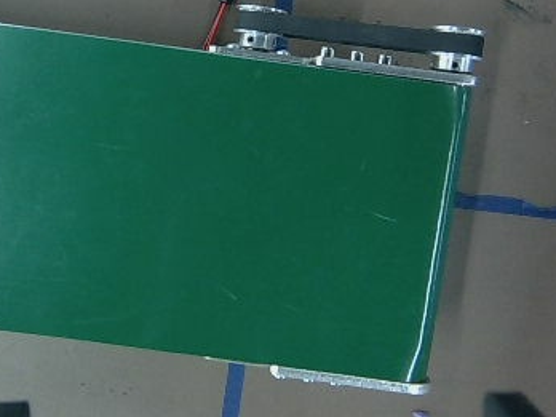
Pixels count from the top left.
1. Depth check: is the spot at pixel (499, 174) in front of the spot at pixel (202, 115) from the camera's point of view?
A) No
B) Yes
A
2. Depth reading at the spot at pixel (387, 397)?
A) 207.0 cm
B) 125.9 cm
C) 76.6 cm
D) 46.6 cm
D
3. What depth does the camera see the spot at pixel (531, 312) at?
A) 77.5 cm
B) 46.7 cm
B
4. does the spot at pixel (238, 374) exceed 30 cm in distance from the camera
A) No
B) Yes
B
5. How far back from the lens is the spot at pixel (328, 336)?
A) 79.7 cm
B) 38.3 cm
C) 55.2 cm
D) 115.1 cm
B
6. Looking at this photo, what's the depth of the spot at pixel (133, 90)?
A) 23.2 cm
B) 35.2 cm
B
